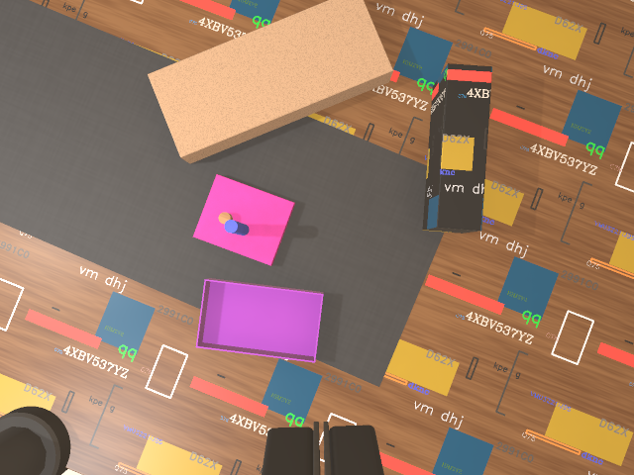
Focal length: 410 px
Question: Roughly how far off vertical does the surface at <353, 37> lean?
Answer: Approximately 90 degrees

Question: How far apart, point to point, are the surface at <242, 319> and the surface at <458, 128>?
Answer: Approximately 298 mm

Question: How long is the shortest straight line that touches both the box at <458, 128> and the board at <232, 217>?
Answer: Approximately 142 mm

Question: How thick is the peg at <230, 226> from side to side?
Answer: Approximately 13 mm

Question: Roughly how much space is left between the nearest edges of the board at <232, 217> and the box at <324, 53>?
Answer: Approximately 25 mm

